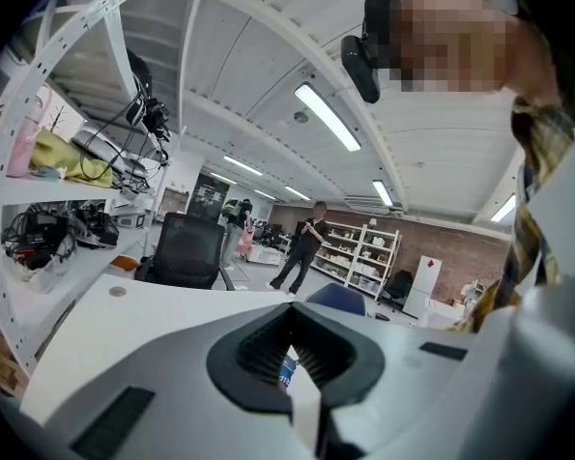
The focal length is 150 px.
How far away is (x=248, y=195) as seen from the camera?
17.771ft

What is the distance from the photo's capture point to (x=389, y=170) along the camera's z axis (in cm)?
223.0

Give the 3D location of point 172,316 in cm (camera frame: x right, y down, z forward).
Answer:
(-33.2, 25.0, 31.8)

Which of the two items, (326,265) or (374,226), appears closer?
(374,226)

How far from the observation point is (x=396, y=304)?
3.190m

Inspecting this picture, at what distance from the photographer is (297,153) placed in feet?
10.643

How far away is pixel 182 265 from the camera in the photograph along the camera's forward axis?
2.994 ft

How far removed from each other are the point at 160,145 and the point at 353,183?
4146mm

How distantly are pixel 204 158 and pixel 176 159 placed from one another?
993 millimetres

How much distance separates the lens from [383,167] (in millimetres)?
2560

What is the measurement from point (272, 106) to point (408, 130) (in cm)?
210.1

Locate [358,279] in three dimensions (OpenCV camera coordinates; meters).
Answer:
(2.089, 1.473, 3.946)

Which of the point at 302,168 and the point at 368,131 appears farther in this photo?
the point at 302,168

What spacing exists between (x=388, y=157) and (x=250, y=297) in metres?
2.832

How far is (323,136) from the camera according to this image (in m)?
2.386

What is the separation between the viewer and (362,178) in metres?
3.324

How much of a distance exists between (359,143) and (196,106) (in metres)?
2.856

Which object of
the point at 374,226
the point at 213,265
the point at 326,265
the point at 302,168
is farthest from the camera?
the point at 326,265

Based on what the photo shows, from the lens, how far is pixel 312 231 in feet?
7.817

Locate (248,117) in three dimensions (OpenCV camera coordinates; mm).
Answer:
(-739, -2175, 2351)

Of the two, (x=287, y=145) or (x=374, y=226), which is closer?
(x=287, y=145)

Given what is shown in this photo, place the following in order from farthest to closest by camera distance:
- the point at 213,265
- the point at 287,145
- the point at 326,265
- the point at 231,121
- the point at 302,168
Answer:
the point at 326,265 → the point at 302,168 → the point at 287,145 → the point at 231,121 → the point at 213,265

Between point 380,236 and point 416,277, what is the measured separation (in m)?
1.604
